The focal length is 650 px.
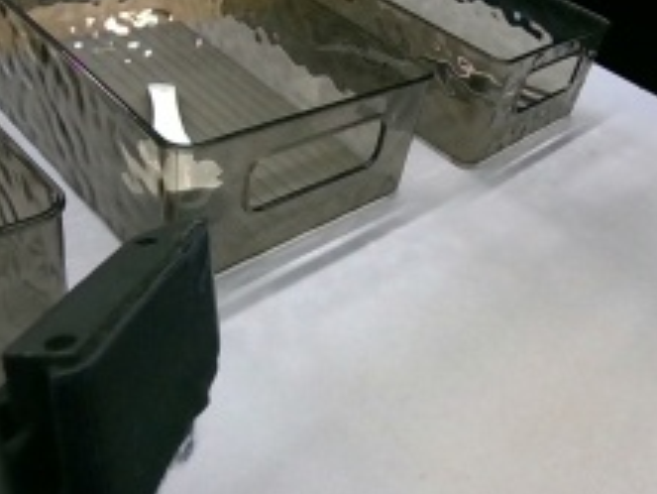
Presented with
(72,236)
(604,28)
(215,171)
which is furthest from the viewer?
(604,28)

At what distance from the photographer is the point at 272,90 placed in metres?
0.432

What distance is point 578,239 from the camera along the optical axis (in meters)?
0.367

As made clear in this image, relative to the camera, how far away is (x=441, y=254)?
0.338m

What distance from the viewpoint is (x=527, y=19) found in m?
0.484

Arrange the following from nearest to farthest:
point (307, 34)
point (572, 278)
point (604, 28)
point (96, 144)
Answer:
1. point (96, 144)
2. point (572, 278)
3. point (307, 34)
4. point (604, 28)

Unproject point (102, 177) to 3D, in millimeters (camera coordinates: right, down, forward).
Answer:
(-98, -31, 297)

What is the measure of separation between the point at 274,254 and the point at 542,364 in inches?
5.38

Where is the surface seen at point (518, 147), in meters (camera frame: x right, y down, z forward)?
(0.133, -0.070, 0.436)

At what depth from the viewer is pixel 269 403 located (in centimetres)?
25.8

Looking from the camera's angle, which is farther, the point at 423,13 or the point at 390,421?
the point at 423,13

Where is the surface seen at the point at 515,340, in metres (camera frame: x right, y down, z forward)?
(0.089, 0.044, 0.300)

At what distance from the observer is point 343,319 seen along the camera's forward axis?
11.62 inches

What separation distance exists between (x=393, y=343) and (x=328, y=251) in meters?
0.063

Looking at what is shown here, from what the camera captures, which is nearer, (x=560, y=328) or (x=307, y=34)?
(x=560, y=328)

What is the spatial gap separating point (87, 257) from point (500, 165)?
0.833 feet

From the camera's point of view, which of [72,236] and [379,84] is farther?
[379,84]

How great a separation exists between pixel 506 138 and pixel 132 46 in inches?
10.26

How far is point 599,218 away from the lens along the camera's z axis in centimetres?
38.6

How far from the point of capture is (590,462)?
25.7 cm

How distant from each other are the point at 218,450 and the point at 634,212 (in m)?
0.300

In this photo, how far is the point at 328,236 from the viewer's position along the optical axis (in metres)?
0.335
